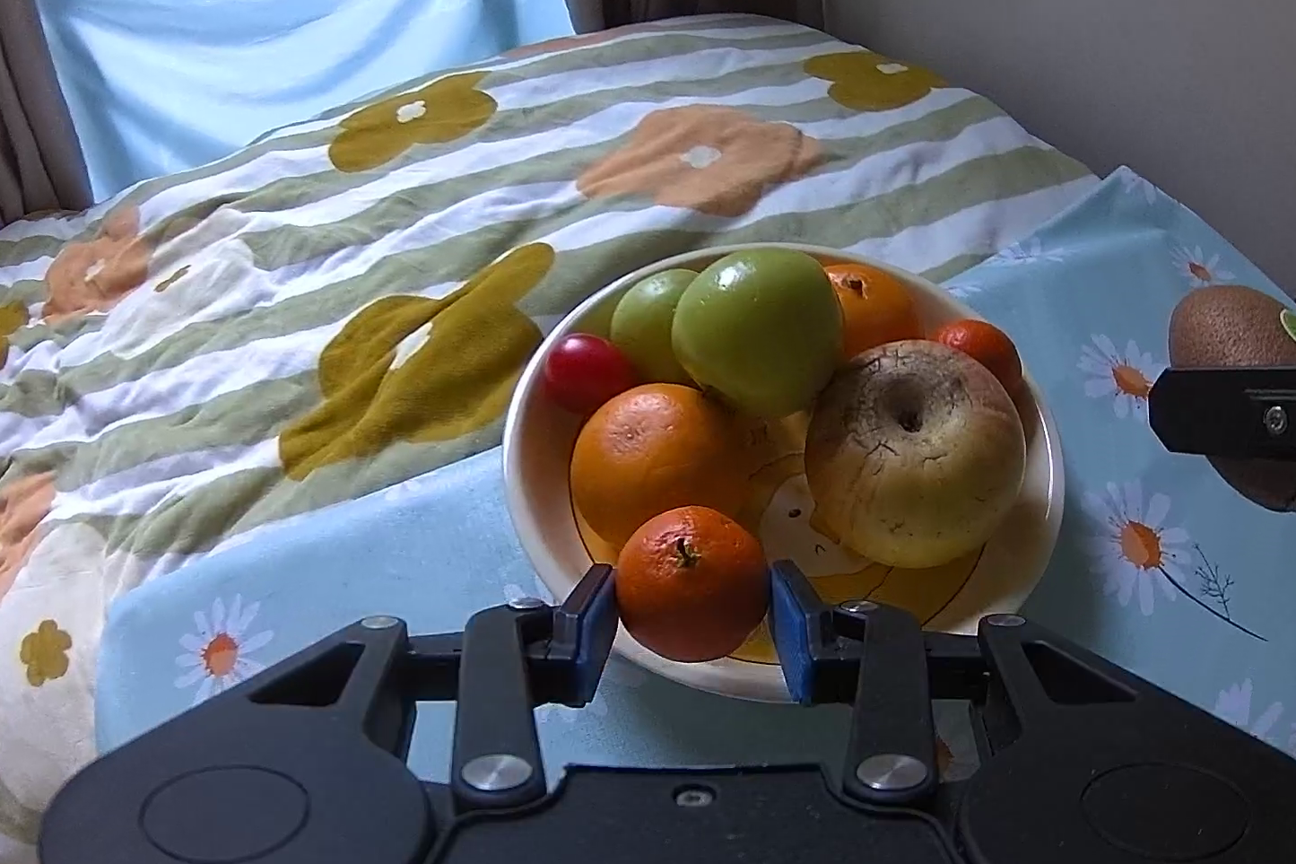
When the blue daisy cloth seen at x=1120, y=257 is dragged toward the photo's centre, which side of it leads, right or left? Left.
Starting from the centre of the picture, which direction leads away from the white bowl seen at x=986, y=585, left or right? Left.
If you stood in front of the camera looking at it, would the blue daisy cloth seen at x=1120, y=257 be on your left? Yes.
